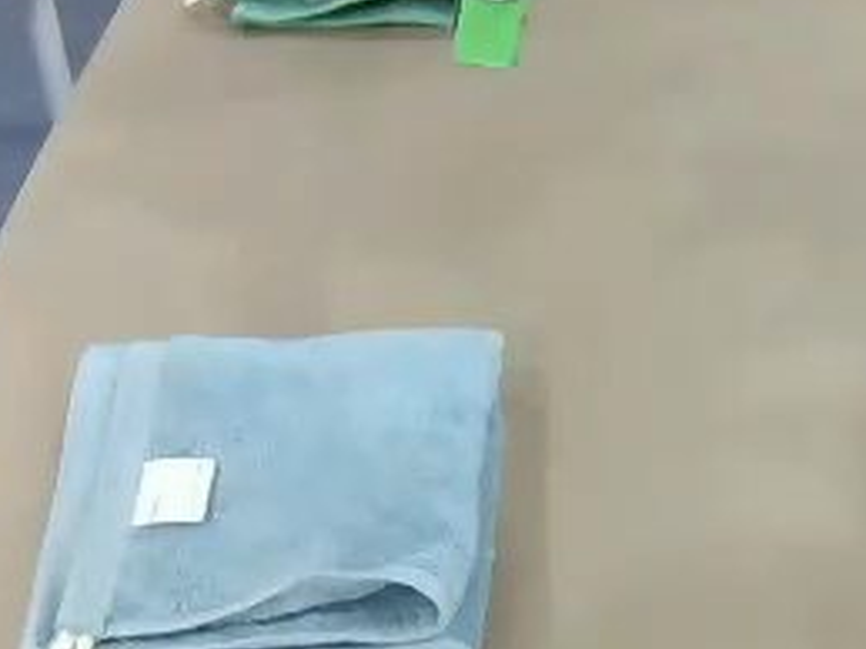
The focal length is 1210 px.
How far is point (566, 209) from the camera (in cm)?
63.0
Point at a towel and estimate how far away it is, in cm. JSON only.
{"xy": [332, 567], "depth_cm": 46.8}
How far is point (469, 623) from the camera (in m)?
0.455
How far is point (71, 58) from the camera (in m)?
2.352
